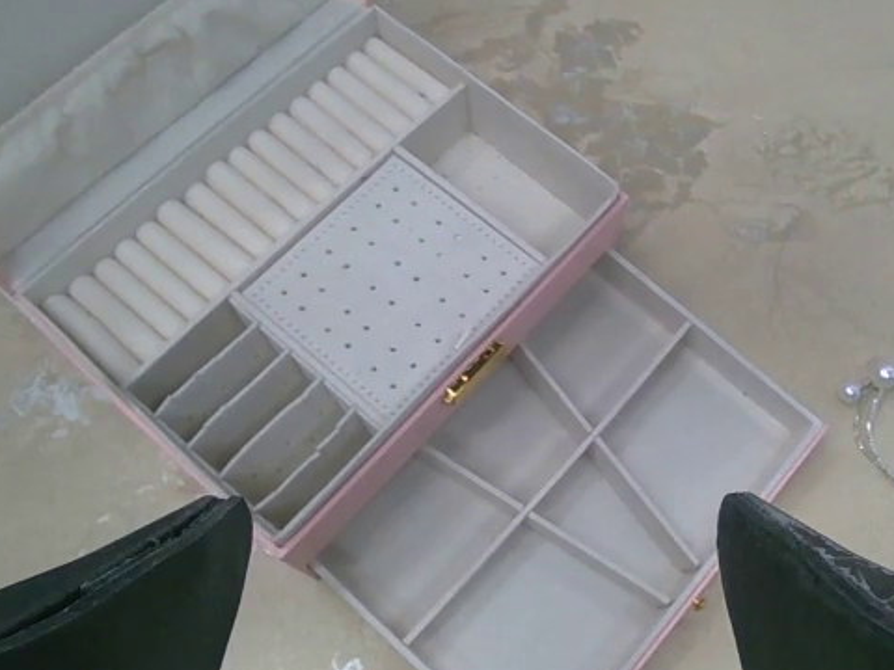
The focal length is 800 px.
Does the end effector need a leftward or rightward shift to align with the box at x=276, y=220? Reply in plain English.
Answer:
It's left for the box.
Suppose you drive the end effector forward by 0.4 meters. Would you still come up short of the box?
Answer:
no
